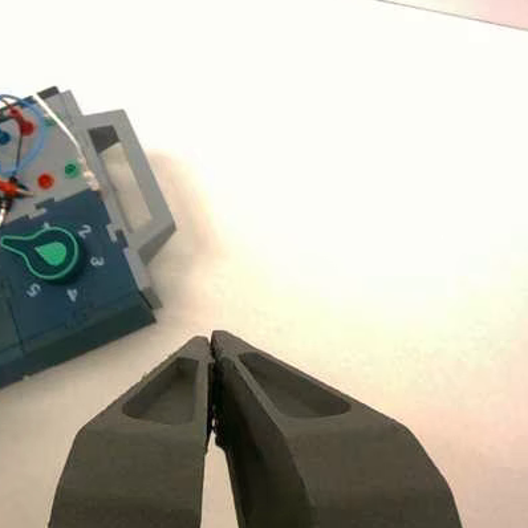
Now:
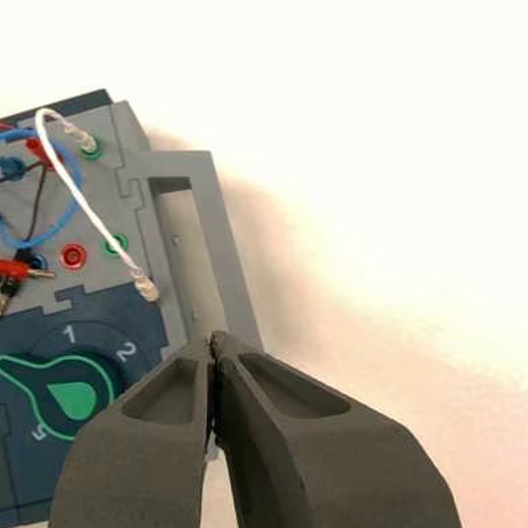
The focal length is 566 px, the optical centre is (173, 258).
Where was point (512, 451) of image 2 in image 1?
[364, 286]
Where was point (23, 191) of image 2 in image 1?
[9, 150]
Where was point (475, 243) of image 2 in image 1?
[315, 159]
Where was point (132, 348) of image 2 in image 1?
[88, 228]
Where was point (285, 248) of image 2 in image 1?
[191, 184]
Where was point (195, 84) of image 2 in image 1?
[119, 94]
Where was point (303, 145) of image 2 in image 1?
[194, 119]
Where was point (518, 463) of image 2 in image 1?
[369, 293]
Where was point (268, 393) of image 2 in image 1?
on the gripper
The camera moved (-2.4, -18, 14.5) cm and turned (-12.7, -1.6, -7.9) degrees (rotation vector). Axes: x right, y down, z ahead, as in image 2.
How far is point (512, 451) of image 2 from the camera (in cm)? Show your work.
Match in image 1: (364, 286)
Lens distortion: small
With the camera's turn undone = (364, 286) rotated by (12.7, 1.6, 7.9) degrees = (386, 187)
Parallax in y = 187 - 451 = -264 px
Pixels from centre = 187 - 258 = -71 px
Depth = (focal length * move down - pixels from centre * move ahead) / parallax = (566 * (-18) - (-71) * 14.5) / (-264) = (-10188 - (-1029.5)) / (-264) = -9158.5 / (-264) = 34.7 cm
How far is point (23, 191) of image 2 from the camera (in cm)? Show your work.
Match in image 1: (9, 150)
Lens distortion: small
With the camera's turn undone = (9, 150) rotated by (12.7, 1.6, 7.9) degrees = (41, -9)
Parallax in y = -9 - 191 = -200 px
Pixels from centre = -9 - 258 = -267 px
Depth = (focal length * move down - pixels from centre * move ahead) / parallax = (566 * (-18) - (-267) * 14.5) / (-200) = (-10188 - (-3871.5)) / (-200) = -6316.5 / (-200) = 31.6 cm
